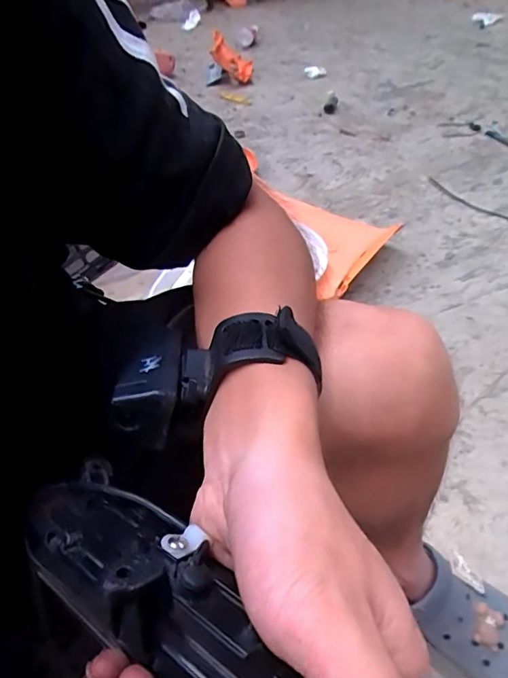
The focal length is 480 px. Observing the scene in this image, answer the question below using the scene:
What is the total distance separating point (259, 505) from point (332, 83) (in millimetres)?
1665

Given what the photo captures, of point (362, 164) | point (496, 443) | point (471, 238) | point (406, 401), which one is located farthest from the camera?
point (362, 164)

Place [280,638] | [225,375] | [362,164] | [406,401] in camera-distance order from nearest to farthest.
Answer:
[280,638] → [225,375] → [406,401] → [362,164]

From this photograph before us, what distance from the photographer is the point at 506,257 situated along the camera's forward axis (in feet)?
3.34

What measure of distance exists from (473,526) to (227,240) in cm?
56.9

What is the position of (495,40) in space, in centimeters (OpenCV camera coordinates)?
(82.0, -101.3, 163.6)

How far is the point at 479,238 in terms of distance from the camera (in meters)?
1.07

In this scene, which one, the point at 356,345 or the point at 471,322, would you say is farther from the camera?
the point at 471,322

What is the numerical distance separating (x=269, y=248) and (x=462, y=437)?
0.60 meters

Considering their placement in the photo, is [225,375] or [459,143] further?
[459,143]

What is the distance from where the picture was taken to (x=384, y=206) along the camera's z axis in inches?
45.64

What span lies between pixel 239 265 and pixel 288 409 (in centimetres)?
11.5

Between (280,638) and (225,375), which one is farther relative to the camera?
(225,375)

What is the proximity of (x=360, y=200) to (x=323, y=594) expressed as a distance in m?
1.15

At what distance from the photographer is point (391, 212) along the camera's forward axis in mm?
1146

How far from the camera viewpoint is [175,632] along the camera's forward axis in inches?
5.77

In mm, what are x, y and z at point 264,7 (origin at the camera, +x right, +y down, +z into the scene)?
(45, -1422, 2070)

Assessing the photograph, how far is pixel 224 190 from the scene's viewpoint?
296 mm

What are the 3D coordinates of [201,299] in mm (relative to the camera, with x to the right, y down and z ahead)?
(-33, -25, 301)

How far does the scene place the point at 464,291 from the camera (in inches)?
38.11

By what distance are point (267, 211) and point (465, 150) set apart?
1.18 m

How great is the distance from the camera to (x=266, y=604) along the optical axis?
134mm

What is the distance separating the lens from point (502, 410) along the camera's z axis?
0.79 metres
